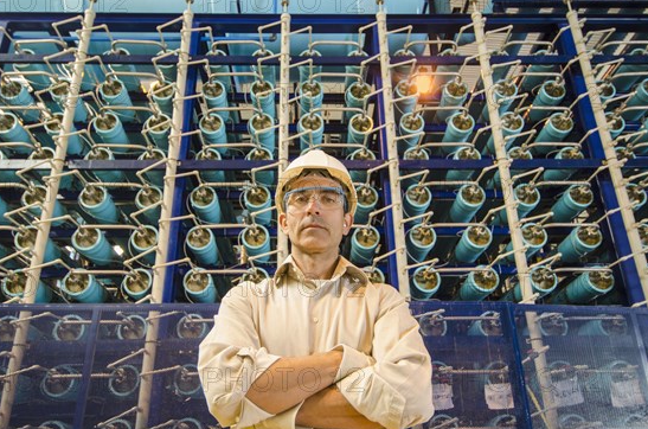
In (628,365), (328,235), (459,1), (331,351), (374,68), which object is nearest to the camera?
(331,351)

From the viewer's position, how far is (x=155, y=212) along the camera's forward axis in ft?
10.6

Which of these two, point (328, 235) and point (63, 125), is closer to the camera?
point (328, 235)

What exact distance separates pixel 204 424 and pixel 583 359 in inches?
60.9

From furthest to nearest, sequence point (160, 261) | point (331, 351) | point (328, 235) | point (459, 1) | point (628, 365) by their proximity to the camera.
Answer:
point (459, 1) → point (160, 261) → point (628, 365) → point (328, 235) → point (331, 351)

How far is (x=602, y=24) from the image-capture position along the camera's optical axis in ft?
12.6

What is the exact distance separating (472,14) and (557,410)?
2773 mm

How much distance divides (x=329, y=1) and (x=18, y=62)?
2.33 meters

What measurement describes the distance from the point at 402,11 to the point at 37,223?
3052 millimetres

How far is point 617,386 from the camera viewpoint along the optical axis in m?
1.92

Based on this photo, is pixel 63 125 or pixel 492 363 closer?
pixel 492 363

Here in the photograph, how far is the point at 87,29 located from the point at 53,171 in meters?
1.08

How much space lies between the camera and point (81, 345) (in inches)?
78.8

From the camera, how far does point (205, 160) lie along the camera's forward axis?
3.10 m

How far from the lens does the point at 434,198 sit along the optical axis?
3.42 m

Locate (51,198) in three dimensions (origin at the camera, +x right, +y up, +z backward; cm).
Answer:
(-159, 9, -283)

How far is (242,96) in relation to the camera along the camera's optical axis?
394 cm

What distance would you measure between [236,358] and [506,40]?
3.51m

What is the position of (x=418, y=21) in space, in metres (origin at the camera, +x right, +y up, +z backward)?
(0.71, 1.45, -3.72)

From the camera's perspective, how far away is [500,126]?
10.1ft

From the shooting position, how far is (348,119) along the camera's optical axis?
12.6 ft

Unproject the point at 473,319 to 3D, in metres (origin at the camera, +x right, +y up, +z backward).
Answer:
(0.62, -0.43, -2.02)

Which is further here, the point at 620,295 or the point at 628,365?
the point at 620,295
